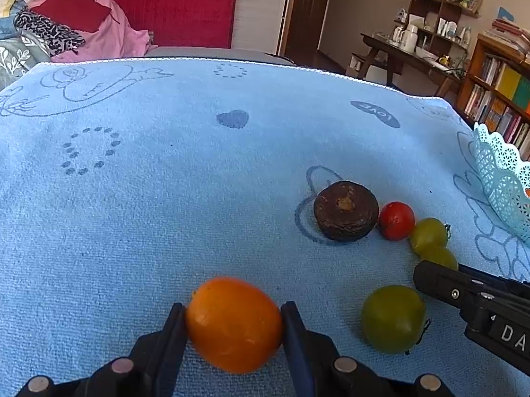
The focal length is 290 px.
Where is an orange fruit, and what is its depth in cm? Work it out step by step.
Position in the image: (232, 321)
Endpoints: (189, 303), (277, 347)
Size in pixels = sqrt((277 - 189)^2 + (347 - 303)^2) = 98 px
Actual size: about 3.8 cm
Depth = focal length * actual size / size in pixels = 290 * 3.8 / 98 = 11.2 cm
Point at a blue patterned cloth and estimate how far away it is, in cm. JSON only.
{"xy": [107, 187], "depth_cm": 17.6}
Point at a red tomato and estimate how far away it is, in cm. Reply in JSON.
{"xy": [395, 216], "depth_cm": 17.2}
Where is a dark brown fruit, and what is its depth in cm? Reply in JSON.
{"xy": [345, 208], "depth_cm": 16.6}
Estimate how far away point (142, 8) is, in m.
2.11
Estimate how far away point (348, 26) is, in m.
3.19
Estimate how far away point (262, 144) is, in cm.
23.2
